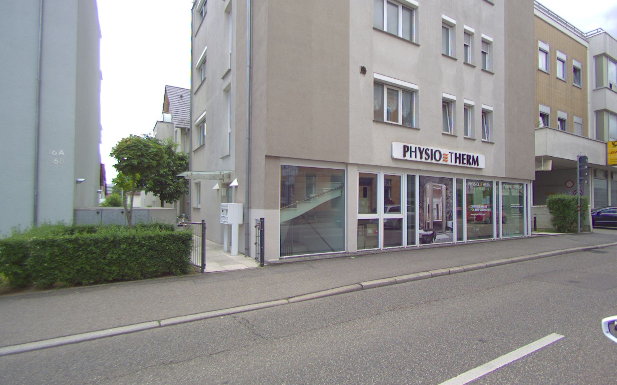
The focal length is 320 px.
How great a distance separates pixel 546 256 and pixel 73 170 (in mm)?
14478

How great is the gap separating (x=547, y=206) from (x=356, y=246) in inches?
500

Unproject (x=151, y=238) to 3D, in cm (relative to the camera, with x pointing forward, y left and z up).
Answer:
(618, 312, -82)

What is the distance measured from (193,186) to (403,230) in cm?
1036

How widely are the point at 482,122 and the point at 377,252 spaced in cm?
827

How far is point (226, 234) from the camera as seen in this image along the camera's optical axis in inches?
377

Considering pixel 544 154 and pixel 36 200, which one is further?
pixel 544 154

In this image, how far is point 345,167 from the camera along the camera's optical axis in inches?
363

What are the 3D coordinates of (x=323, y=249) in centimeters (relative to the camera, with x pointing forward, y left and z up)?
(888, -36, -148)

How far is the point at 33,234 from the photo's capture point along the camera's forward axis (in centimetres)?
567

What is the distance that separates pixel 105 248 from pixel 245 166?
3869 mm

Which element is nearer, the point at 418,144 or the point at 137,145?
the point at 137,145

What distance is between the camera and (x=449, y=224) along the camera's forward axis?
11.8 metres

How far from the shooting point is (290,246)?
10734 millimetres

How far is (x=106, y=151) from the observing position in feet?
23.7

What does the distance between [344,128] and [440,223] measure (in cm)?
536

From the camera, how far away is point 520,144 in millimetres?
14253

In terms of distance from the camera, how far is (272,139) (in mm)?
7912

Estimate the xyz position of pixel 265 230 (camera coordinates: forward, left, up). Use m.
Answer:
(7.85, 1.13, -0.86)

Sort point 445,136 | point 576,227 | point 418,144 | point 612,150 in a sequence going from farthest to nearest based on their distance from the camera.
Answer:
point 612,150 → point 576,227 → point 445,136 → point 418,144

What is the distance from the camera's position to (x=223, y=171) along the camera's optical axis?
10.5m

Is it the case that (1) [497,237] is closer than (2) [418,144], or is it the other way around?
(2) [418,144]

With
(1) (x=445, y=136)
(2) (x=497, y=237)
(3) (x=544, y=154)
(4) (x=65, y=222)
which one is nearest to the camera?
(4) (x=65, y=222)
